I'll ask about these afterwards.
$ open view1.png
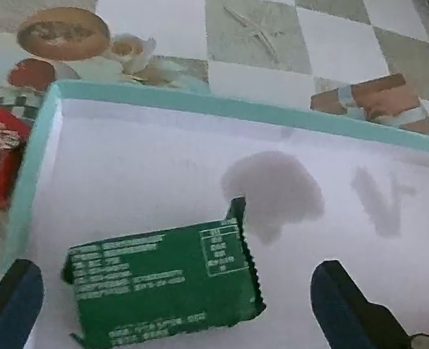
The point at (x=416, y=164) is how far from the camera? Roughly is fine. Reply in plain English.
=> The estimated depth of the point at (x=416, y=164) from the camera is 9 inches.
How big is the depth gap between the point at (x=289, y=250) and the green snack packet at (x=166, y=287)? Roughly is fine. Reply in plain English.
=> From the camera, the point at (x=289, y=250) is more distant than the green snack packet at (x=166, y=287) by 2 inches.
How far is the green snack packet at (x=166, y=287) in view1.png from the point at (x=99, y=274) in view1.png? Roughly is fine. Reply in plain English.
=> The 3D distance between the green snack packet at (x=166, y=287) in view1.png and the point at (x=99, y=274) in view1.png comes to 1 inch.
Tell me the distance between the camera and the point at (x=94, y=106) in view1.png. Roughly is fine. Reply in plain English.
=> The depth of the point at (x=94, y=106) in view1.png is 7 inches.
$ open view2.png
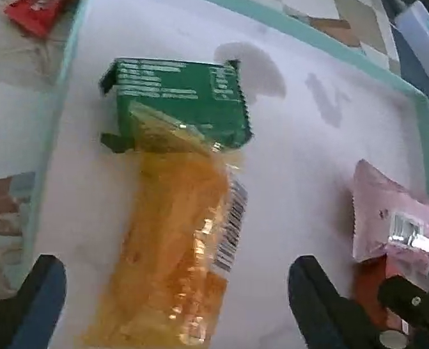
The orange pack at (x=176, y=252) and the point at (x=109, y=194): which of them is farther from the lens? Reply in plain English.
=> In this photo, of the orange pack at (x=176, y=252) and the point at (x=109, y=194), the more distant one is the point at (x=109, y=194).
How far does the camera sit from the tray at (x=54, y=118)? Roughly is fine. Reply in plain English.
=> Looking through the camera, the tray at (x=54, y=118) is about 7 inches away.
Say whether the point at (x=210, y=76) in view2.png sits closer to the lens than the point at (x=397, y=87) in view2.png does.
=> Yes
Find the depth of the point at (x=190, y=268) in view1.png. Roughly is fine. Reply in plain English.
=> The estimated depth of the point at (x=190, y=268) in view1.png from the camera is 6 inches.
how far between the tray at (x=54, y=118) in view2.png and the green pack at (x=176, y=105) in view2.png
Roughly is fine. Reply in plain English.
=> The straight-line distance between the tray at (x=54, y=118) in view2.png and the green pack at (x=176, y=105) in view2.png is 2 inches.
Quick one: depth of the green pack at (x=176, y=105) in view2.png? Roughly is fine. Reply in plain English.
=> From where the picture was taken, the green pack at (x=176, y=105) in view2.png is about 7 inches away.
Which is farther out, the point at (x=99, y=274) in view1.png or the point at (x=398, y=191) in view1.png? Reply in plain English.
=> Depth comparison of the point at (x=99, y=274) in view1.png and the point at (x=398, y=191) in view1.png: the farther is the point at (x=398, y=191) in view1.png.
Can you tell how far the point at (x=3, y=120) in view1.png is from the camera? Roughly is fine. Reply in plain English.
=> The range from the camera to the point at (x=3, y=120) in view1.png is 6 inches.
